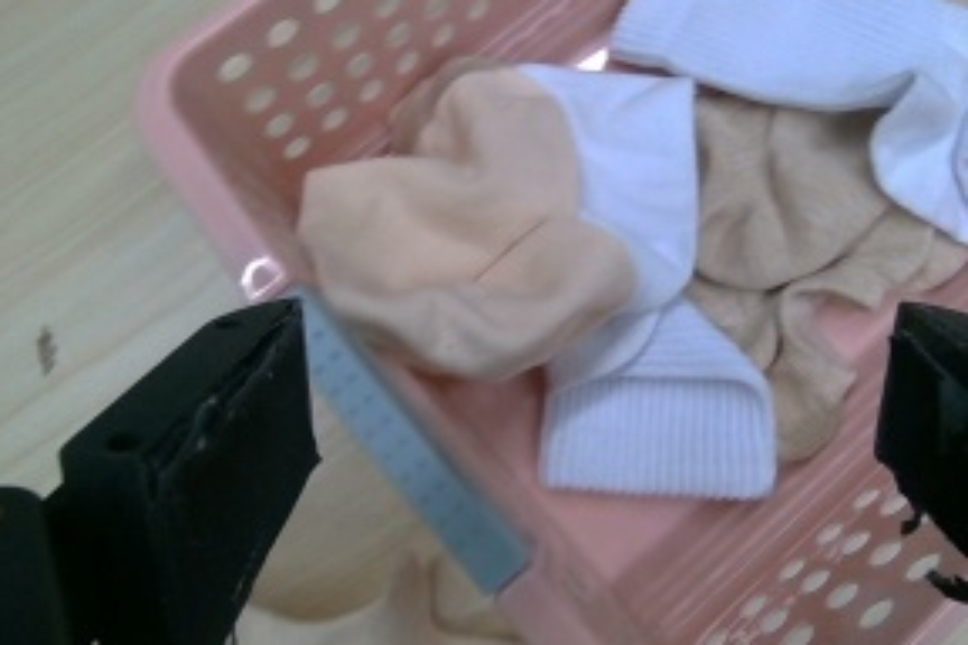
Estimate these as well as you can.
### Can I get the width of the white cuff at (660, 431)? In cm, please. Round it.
about 6 centimetres

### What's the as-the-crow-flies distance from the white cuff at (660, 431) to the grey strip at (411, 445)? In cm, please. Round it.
about 9 centimetres

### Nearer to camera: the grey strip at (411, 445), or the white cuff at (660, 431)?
the grey strip

